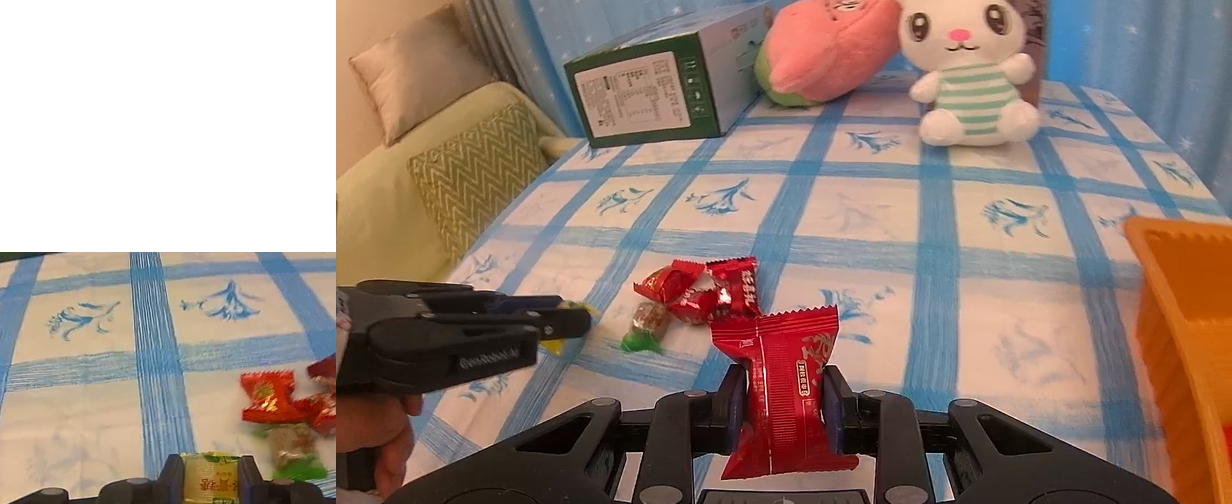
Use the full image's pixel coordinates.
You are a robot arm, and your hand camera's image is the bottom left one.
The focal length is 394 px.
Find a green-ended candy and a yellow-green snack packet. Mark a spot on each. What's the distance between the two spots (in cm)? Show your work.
Green-ended candy: at (294, 452), depth: about 19.9 cm
Yellow-green snack packet: at (210, 499), depth: about 13.0 cm
Gap in the image plane: about 4.3 cm
Depth gap = 19.9 - 13.0 = 6.9 cm
Distance = sqrt(gap in the image plane^2 + depth gap^2) = sqrt(4.3^2 + 6.9^2) = 8.1 cm
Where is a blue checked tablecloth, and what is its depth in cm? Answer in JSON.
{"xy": [87, 373], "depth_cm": 25.1}
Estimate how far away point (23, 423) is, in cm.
21.8
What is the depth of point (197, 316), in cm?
29.7
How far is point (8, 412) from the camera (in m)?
0.22
